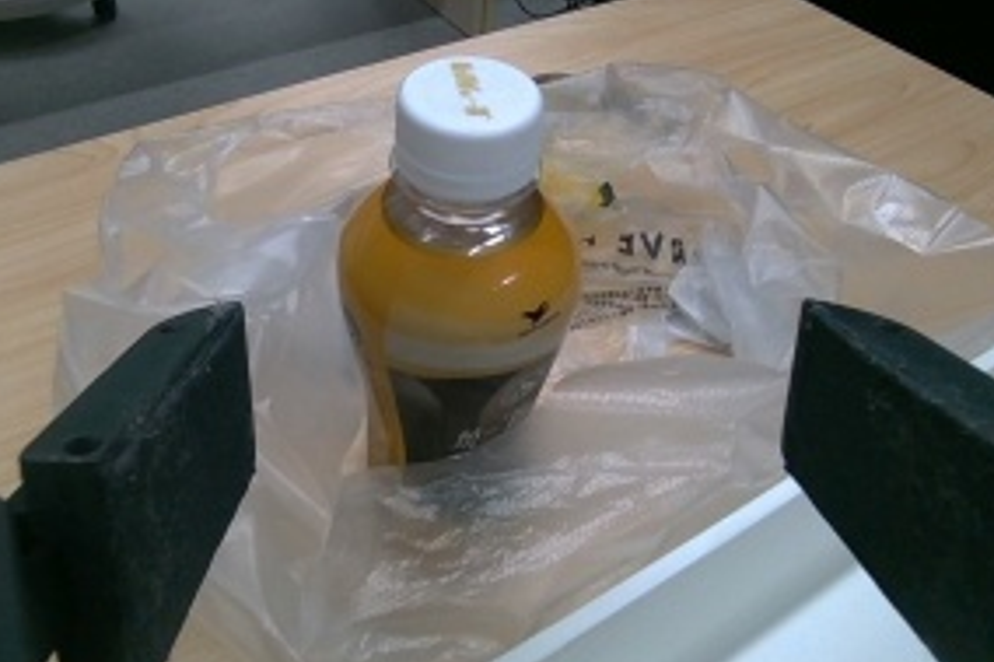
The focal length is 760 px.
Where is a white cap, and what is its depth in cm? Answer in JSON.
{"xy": [470, 117], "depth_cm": 14.7}
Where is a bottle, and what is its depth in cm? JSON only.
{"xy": [460, 260], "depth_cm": 16.2}
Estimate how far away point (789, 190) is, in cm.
30.9
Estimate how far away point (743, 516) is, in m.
0.18
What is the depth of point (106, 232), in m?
0.23
